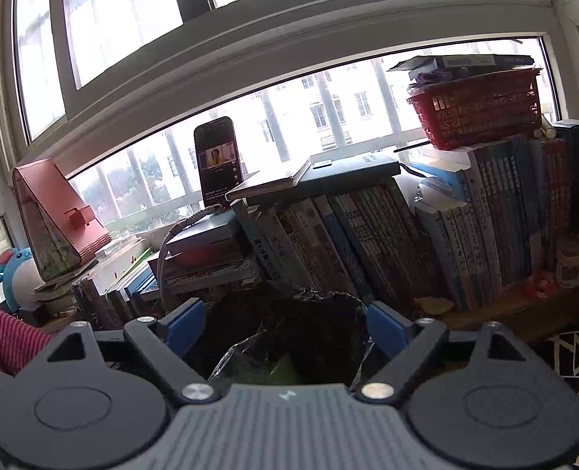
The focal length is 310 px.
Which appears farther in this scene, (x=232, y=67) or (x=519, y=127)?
(x=232, y=67)

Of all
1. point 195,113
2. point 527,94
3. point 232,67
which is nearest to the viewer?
point 527,94

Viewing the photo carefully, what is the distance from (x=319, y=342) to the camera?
321mm

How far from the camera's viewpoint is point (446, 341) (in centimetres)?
7.6

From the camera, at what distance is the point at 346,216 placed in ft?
1.378

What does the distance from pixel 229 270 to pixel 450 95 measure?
0.381 meters

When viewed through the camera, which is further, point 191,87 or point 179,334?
point 191,87

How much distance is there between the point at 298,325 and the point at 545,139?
0.428 meters

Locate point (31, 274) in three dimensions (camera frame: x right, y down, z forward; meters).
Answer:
(-0.598, 0.093, 0.525)

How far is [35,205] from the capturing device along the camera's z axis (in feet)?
1.509

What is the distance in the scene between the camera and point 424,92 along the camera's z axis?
1.149 feet

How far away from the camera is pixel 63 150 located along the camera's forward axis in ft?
1.808

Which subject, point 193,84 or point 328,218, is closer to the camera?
point 328,218

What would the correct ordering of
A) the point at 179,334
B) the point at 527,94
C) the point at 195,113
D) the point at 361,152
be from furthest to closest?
1. the point at 361,152
2. the point at 195,113
3. the point at 527,94
4. the point at 179,334

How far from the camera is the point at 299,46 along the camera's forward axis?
43.8 cm

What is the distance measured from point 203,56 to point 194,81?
0.171 feet

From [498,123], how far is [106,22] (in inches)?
29.77

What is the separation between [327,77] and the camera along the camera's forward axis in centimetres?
54.5

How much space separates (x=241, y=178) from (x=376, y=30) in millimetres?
344

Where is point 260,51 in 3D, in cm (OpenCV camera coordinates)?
(-4.8, -30.5, 44.7)

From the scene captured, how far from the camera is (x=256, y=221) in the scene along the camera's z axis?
0.427 m

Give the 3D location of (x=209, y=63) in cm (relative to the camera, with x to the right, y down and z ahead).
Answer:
(-13.7, -29.3, 45.5)

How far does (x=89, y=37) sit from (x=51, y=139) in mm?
245
